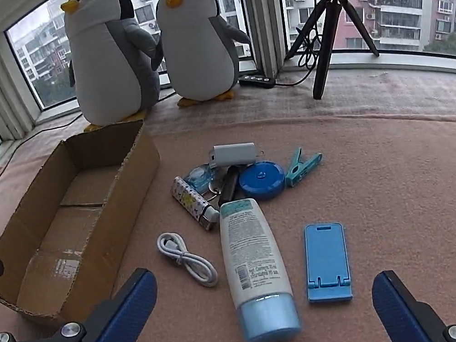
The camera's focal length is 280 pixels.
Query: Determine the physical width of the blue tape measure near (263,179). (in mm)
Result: Maybe 50 mm.
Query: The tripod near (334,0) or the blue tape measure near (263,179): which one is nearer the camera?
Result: The closer one is the blue tape measure.
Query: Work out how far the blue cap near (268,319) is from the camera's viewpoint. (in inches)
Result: Maybe 7.3 in.
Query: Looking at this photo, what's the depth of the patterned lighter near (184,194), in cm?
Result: The depth is 30.4 cm.
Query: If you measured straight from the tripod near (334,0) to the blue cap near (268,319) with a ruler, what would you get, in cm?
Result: Best guess: 44.5 cm.
